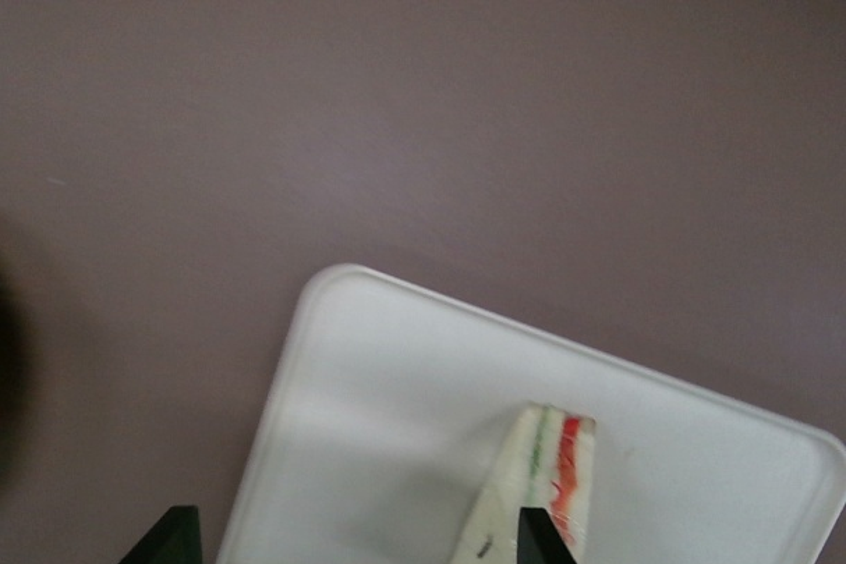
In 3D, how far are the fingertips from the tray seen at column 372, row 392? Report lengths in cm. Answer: 20.0 cm
